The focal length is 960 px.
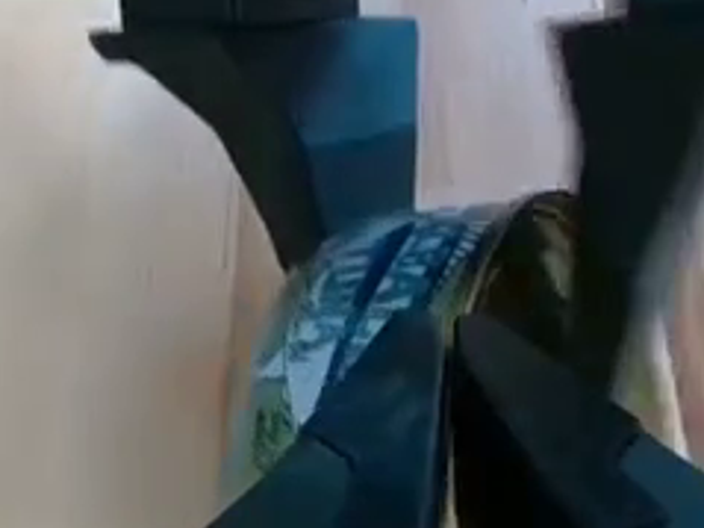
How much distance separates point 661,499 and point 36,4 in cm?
21.1

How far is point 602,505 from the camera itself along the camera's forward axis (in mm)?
65

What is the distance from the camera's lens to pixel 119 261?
0.675ft

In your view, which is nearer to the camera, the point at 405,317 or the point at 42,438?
the point at 405,317

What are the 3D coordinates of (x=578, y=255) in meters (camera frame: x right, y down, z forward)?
(0.031, -0.001, 0.132)

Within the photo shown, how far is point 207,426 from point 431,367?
0.111m

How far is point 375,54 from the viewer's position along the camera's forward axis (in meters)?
0.168

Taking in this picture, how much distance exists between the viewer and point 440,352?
9.4cm

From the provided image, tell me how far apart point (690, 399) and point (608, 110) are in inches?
4.46

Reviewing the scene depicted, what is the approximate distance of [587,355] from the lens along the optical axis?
13.7 cm

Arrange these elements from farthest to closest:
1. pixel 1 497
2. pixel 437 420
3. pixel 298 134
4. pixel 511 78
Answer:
pixel 511 78
pixel 1 497
pixel 298 134
pixel 437 420

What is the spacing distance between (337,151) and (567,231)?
41 millimetres

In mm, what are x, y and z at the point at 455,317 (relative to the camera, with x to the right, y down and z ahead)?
(12, 6, 113)

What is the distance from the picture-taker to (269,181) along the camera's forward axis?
15.3cm

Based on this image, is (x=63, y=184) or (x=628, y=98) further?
(x=63, y=184)

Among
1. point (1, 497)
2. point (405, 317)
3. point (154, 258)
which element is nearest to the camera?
point (405, 317)

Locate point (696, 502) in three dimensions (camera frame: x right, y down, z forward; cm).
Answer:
(2.3, 1.6, 6.5)

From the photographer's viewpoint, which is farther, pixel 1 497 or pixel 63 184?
pixel 63 184

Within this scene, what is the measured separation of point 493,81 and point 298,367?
143 millimetres

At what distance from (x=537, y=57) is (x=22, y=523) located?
6.55 inches

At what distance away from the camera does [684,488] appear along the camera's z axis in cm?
6.8

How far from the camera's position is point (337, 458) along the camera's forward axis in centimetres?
7.2

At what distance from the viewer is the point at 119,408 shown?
0.628 feet
